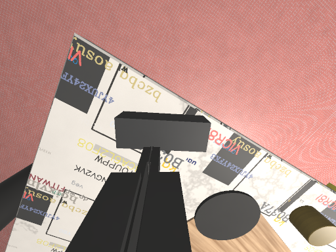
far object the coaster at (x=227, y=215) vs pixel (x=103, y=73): coaster at (x=227, y=215)
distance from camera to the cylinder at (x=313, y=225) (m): 0.157
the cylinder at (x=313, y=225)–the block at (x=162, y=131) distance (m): 0.215
